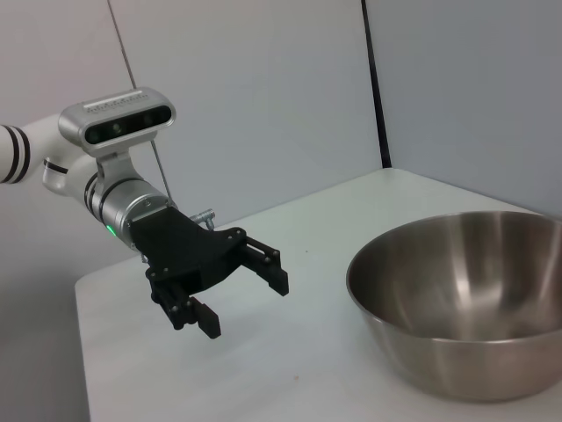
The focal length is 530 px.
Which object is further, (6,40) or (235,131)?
(235,131)

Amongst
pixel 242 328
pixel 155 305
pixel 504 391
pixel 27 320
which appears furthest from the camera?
pixel 27 320

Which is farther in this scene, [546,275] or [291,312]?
[291,312]

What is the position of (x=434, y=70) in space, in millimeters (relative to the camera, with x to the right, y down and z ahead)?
(222, -213, 806)

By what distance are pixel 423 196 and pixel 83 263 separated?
1.786 feet

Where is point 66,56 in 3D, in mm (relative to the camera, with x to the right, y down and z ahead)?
(-304, -214, 739)

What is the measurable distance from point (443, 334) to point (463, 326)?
0.022 m

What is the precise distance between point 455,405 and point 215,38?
24.38 inches

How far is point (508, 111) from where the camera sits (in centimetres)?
69.9

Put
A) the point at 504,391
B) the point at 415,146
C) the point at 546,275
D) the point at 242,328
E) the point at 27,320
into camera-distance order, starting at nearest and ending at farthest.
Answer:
the point at 504,391 → the point at 546,275 → the point at 242,328 → the point at 27,320 → the point at 415,146

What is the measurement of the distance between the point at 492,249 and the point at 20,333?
2.263ft

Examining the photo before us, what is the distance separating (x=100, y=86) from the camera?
769 millimetres

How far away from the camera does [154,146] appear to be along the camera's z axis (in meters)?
0.827

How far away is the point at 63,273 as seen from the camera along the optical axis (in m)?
0.822

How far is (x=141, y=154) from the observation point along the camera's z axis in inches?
32.31

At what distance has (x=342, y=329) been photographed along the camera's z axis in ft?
1.850

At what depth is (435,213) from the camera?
30.96 inches

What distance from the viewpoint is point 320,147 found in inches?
37.32

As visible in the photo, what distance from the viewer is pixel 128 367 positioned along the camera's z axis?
0.579 metres

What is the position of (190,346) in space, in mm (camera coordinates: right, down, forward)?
(-107, 149, 592)

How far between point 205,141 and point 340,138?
25.1 centimetres

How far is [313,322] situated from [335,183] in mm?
437

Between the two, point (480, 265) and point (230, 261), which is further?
point (480, 265)
